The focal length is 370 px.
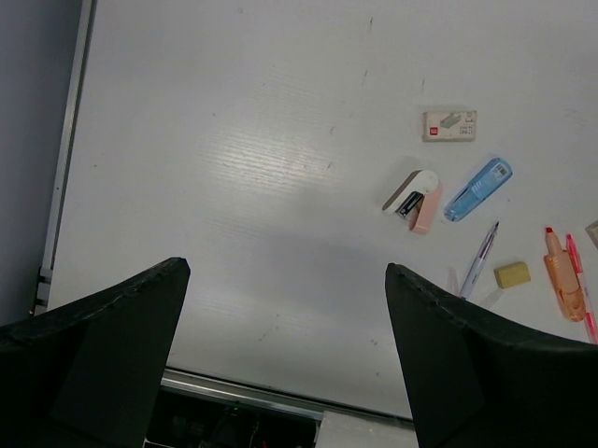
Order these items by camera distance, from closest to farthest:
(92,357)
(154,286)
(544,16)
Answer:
(92,357)
(154,286)
(544,16)

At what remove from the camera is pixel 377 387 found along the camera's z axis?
438mm

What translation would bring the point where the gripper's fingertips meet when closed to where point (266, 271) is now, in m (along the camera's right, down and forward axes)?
(-0.031, 0.034, 0.277)

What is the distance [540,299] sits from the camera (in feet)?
1.383

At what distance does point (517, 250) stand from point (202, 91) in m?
0.399

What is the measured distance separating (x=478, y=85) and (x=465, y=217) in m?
0.146

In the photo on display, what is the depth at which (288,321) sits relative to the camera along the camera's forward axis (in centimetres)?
43.2

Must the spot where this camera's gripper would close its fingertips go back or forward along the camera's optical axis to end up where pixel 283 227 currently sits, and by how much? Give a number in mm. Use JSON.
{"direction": "forward", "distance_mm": 271}

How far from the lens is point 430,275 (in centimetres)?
42.2

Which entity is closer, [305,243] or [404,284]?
[404,284]

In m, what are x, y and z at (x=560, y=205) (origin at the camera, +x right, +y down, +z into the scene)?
(0.295, -0.024, 0.410)

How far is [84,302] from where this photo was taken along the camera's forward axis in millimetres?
96

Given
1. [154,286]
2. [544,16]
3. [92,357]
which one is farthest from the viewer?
[544,16]

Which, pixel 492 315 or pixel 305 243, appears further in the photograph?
pixel 305 243

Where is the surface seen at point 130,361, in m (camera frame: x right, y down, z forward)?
(-0.048, 0.038, 0.103)

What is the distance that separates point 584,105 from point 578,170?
0.070 metres

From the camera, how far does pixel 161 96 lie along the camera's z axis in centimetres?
40.9

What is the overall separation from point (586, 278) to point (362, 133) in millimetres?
308

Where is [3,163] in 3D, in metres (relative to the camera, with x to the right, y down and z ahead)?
(-0.311, -0.067, 0.381)

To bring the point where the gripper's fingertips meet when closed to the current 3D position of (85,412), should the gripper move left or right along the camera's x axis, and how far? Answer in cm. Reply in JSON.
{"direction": "left", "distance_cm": 4.2}

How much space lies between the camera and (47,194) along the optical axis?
44.4 cm

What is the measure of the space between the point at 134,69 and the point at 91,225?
0.185 meters

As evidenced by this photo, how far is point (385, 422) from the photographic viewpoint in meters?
0.439

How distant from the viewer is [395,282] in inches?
5.21

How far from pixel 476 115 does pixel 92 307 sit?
1.390 ft

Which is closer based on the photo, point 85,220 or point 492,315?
point 492,315

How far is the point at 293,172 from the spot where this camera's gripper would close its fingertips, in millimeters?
276
